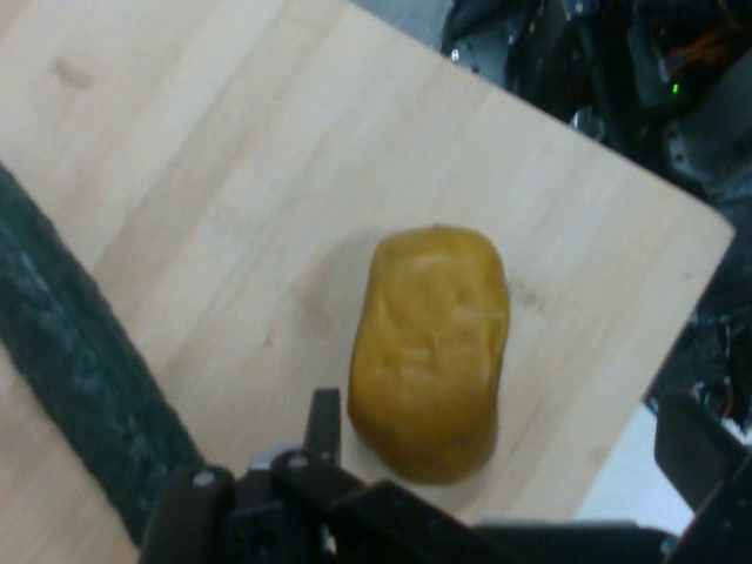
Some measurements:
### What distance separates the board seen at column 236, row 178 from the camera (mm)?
It's roughly 300 millimetres from the lens.

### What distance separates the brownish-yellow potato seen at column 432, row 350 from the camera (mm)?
It's roughly 239 millimetres from the lens.

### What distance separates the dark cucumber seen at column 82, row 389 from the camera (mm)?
It's roughly 251 millimetres from the lens.

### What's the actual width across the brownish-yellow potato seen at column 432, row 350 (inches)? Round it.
Just about 2 inches.

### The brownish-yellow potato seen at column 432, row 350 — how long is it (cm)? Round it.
Around 9 centimetres, longest side.

